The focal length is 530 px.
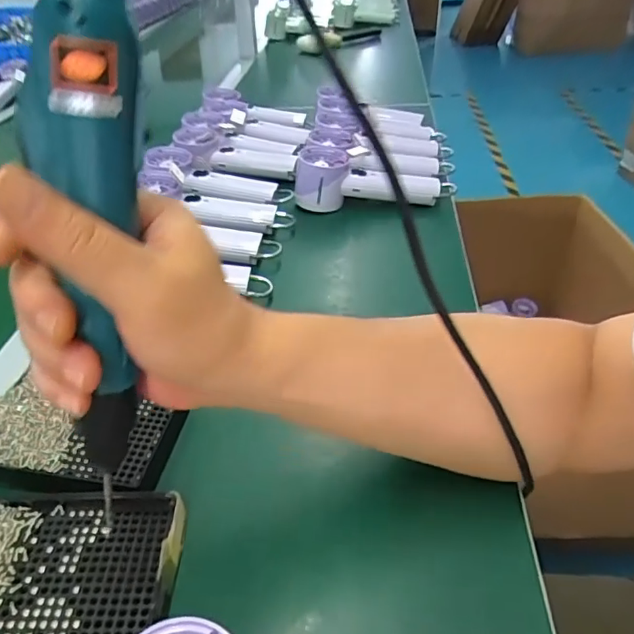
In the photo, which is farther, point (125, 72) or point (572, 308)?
point (572, 308)

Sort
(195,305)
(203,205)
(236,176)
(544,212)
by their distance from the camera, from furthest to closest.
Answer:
(544,212) > (236,176) > (203,205) > (195,305)

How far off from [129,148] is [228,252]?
364 mm

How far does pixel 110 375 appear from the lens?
228 mm

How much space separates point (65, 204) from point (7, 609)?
0.237 meters

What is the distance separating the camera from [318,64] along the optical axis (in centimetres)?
144.6

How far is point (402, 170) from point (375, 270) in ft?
0.660

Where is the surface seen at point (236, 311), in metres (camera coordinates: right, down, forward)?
(-0.035, -0.003, 0.230)

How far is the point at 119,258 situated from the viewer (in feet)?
0.627

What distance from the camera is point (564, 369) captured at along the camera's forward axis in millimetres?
323

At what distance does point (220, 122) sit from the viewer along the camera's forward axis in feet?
2.615

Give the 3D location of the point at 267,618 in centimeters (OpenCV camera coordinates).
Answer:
(-3.9, 23.3, 40.9)

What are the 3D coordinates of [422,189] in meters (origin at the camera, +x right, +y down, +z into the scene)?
(0.131, -0.160, 0.674)

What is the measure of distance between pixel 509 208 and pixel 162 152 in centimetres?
99.9

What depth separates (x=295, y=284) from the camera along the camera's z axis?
55.3cm

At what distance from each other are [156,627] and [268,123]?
76.6cm

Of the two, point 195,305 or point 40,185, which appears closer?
point 40,185

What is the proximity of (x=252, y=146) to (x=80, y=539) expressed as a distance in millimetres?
606

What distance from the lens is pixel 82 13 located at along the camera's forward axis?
0.171 metres

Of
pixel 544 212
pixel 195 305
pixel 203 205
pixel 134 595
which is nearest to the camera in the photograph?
pixel 195 305

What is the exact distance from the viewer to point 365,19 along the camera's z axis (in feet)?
5.578

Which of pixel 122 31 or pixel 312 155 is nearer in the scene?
pixel 122 31

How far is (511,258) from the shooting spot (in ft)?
4.837
